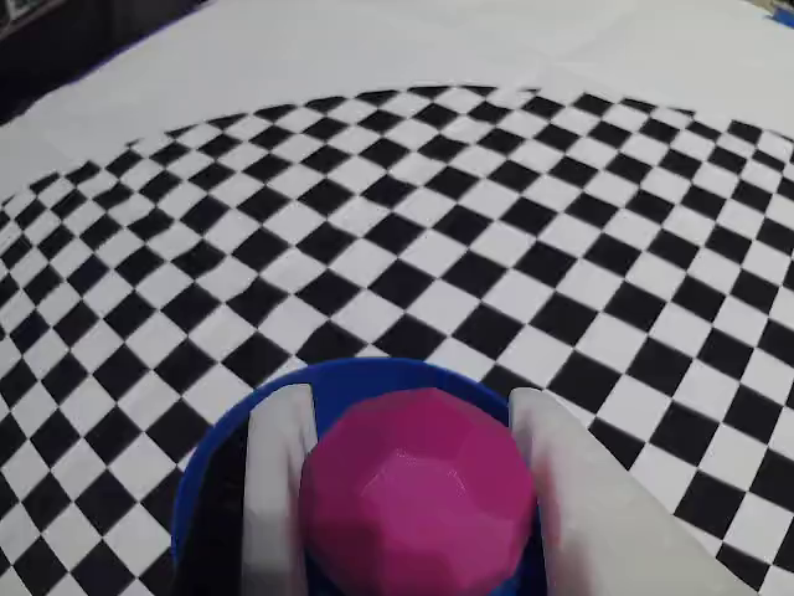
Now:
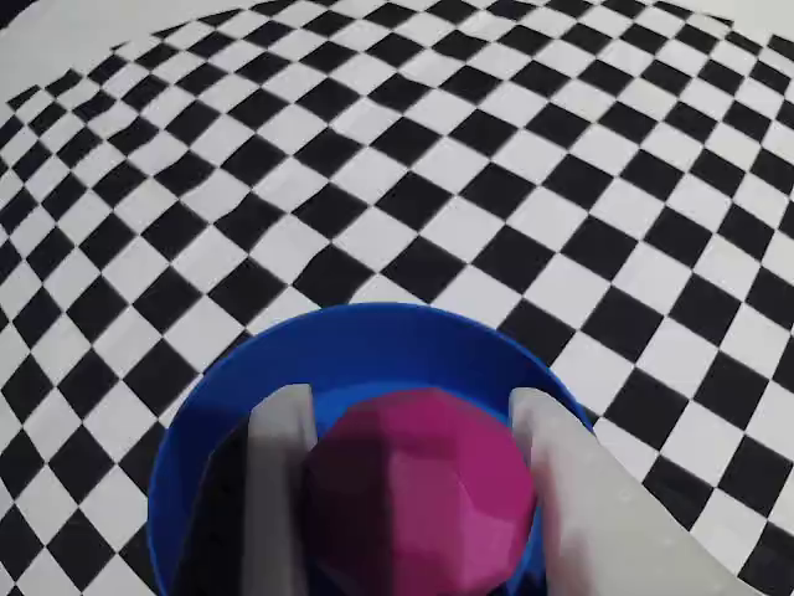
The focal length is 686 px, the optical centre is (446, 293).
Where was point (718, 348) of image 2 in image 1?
[672, 398]
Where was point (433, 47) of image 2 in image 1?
[419, 150]
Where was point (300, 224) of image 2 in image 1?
[302, 304]
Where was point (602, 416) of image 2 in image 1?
hidden
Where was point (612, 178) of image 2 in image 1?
[576, 259]
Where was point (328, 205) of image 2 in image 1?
[326, 288]
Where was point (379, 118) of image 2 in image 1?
[371, 214]
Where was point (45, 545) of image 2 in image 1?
[69, 571]
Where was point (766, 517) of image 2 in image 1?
[721, 538]
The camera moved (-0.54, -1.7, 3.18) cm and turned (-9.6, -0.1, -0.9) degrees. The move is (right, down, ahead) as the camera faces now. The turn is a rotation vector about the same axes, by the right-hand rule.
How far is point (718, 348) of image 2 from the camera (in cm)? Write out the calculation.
Match in image 1: (672, 398)
Lens distortion: too large to triangulate
Depth ≈ 19.7 cm
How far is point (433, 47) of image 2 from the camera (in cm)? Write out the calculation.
Match in image 1: (419, 150)
Lens distortion: too large to triangulate
Depth ≈ 28.4 cm
